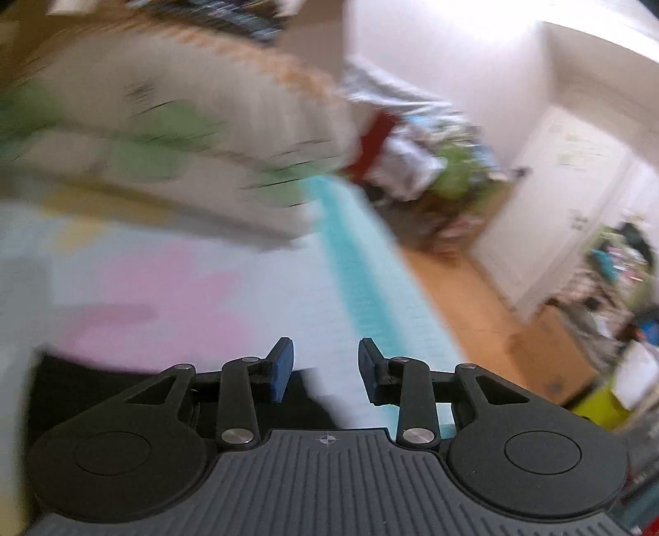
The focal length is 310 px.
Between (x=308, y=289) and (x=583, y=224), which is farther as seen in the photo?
(x=583, y=224)

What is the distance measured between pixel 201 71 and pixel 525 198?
7.578ft

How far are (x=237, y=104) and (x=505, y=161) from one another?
2.17m

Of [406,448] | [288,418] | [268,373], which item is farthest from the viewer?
[288,418]

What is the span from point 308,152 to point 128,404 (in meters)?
0.44

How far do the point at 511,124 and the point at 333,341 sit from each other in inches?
84.35

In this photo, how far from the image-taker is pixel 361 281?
0.58 metres

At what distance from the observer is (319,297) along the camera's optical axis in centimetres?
48.2

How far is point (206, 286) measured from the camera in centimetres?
37.6

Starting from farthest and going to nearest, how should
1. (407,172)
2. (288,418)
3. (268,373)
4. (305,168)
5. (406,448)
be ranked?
(407,172) > (305,168) > (288,418) > (268,373) > (406,448)

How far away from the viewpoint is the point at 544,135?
5.697 ft

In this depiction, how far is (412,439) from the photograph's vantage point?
5.8cm

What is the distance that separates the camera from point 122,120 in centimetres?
30.6

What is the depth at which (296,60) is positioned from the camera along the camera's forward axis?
2.176 feet

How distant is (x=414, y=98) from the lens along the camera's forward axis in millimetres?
1370

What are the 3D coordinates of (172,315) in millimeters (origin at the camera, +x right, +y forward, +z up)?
(-182, 317, -49)

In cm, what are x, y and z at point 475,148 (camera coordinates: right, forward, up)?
(71.8, 126.7, 61.5)

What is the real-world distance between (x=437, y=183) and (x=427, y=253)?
0.47 m

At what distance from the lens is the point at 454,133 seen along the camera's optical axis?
1.27 metres

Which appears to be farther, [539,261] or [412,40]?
[539,261]

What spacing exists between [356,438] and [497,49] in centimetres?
221.1

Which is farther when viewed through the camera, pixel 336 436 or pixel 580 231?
pixel 580 231

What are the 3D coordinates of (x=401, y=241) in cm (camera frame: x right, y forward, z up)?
(38.9, 157.6, 17.2)
